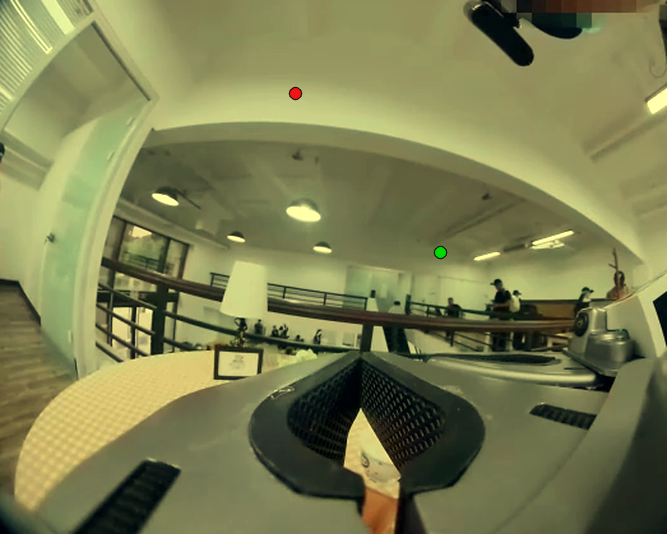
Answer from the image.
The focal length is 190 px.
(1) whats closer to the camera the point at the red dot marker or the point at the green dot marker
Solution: the point at the red dot marker
